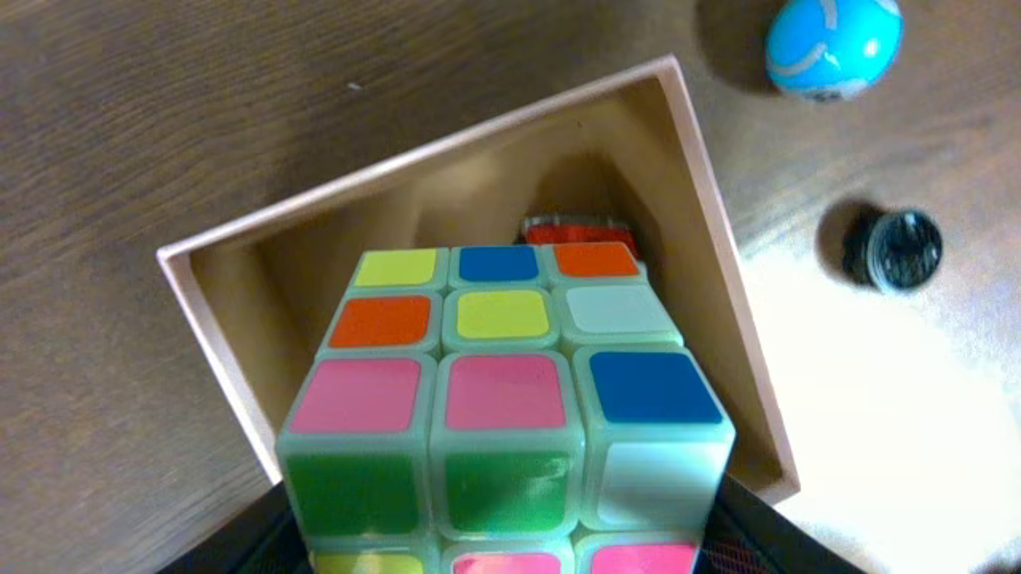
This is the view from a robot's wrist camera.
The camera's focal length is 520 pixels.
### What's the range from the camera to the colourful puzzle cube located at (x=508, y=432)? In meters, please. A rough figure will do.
I'd estimate 0.06 m.

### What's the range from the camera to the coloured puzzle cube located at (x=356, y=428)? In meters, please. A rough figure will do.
I'd estimate 0.06 m.

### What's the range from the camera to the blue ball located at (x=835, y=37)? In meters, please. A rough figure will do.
I'd estimate 0.25 m.

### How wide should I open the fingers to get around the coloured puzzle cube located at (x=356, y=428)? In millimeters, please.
My estimate is 18 mm.

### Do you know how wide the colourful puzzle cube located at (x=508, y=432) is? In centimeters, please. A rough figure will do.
That'd be about 2 cm.

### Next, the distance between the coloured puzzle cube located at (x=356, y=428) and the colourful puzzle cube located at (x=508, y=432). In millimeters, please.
Close to 19 mm.

